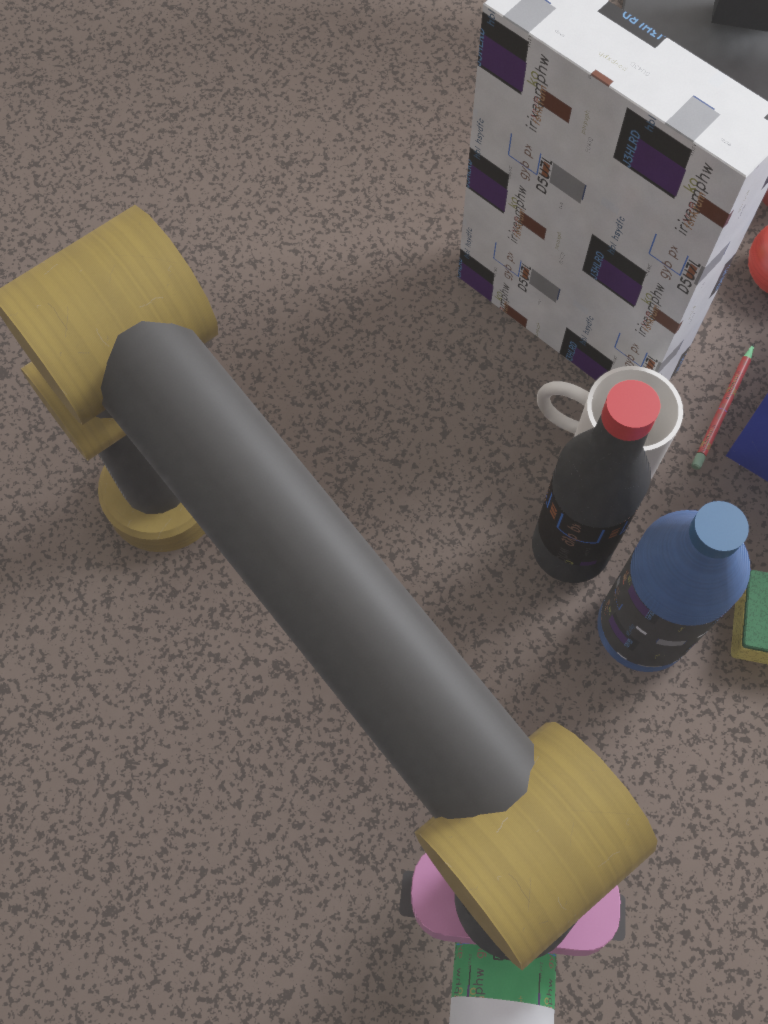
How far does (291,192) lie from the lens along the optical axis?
0.949 m

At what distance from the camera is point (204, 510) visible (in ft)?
1.484

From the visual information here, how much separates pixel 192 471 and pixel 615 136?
36.3cm

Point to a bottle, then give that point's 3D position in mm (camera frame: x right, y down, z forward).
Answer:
[597, 487], at (131, -15, 669)

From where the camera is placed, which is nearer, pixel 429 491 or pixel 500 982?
pixel 500 982

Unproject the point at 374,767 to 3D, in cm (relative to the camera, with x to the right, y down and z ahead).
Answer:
(-0.7, 17.9, 76.4)

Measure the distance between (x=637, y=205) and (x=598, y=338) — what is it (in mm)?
157

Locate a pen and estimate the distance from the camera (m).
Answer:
(722,410), 0.858 m

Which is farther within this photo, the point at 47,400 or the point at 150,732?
the point at 150,732

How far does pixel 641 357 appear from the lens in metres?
0.805

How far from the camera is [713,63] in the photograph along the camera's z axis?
0.986 metres

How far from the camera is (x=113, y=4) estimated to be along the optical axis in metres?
1.032

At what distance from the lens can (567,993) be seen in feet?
2.326

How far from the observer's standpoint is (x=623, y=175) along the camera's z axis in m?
0.672

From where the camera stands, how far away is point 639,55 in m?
0.633

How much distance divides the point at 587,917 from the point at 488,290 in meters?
0.512

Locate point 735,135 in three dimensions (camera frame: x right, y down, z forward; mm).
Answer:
(197, -211, 611)

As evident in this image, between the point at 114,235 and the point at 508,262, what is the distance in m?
0.443
